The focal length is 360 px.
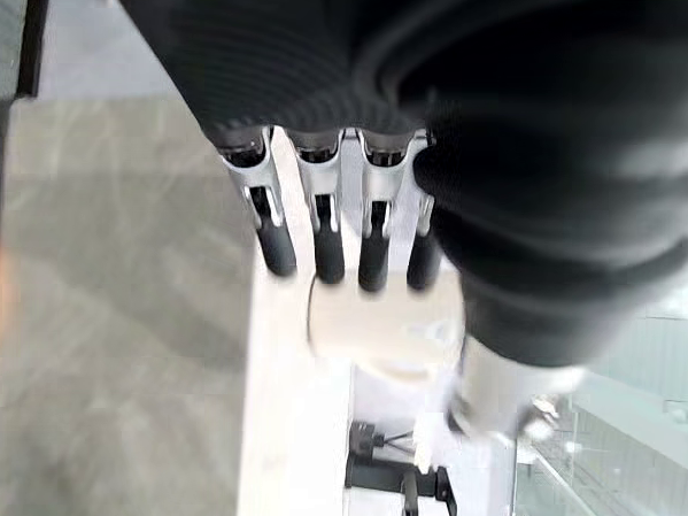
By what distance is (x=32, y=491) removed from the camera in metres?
0.192

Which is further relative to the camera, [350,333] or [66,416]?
[350,333]

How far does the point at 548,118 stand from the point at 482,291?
37mm

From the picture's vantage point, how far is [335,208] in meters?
0.137

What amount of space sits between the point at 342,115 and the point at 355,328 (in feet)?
0.890

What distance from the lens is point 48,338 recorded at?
0.665 ft

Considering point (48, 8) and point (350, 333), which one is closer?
point (350, 333)

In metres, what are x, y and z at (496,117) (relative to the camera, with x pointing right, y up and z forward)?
(0.020, 0.018, 0.047)

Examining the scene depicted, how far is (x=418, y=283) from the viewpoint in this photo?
0.180m

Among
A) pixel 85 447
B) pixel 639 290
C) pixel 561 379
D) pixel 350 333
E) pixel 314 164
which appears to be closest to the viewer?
pixel 639 290

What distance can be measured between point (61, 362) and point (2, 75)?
0.851 m

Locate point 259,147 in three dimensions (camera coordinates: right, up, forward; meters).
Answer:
(-0.022, 0.029, 0.099)

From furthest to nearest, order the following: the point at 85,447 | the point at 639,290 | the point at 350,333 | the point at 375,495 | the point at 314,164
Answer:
the point at 375,495 > the point at 350,333 > the point at 85,447 > the point at 314,164 > the point at 639,290

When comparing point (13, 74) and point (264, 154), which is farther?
point (13, 74)

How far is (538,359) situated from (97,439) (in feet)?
0.731

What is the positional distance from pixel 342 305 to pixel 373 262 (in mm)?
169

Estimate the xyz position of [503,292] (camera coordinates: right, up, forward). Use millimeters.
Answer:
(31, -7, 67)

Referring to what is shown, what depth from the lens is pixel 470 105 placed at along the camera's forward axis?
4.8cm

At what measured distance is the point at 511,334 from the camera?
77 mm

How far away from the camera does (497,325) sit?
79 mm

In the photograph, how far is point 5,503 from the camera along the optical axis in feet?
0.632

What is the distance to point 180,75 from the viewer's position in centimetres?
7.1

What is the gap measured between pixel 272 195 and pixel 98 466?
18.2 cm
